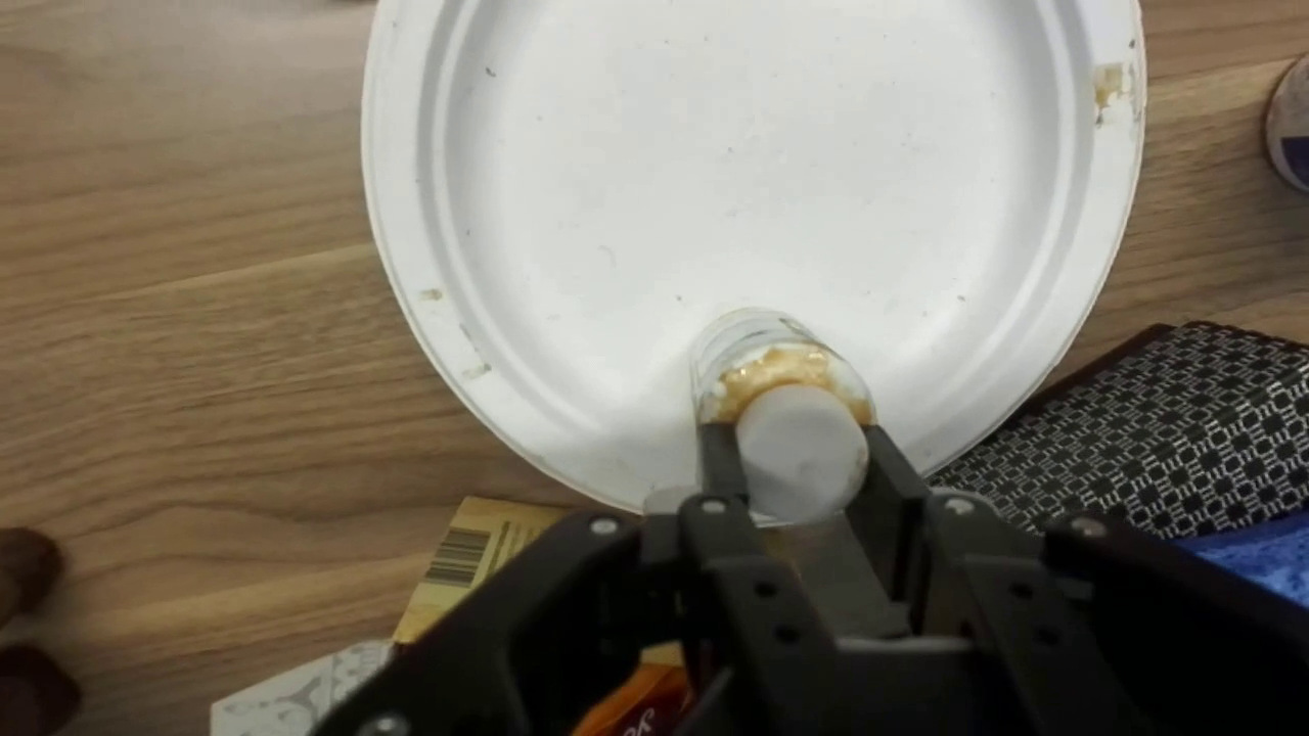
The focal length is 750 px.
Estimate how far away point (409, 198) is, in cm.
21.0
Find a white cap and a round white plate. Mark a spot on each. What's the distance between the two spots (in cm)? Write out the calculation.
White cap: at (804, 449), depth ≈ 15.3 cm
Round white plate: at (736, 184), depth ≈ 22.9 cm
Difference across the image ≈ 7.4 cm
Depth difference = 22.9 - 15.3 = 7.6 cm
Distance = √(difference across the image² + depth difference²) = √(7.4² + 7.6²) = 10.6 cm
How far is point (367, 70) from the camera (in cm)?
20.2
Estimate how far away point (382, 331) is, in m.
0.24
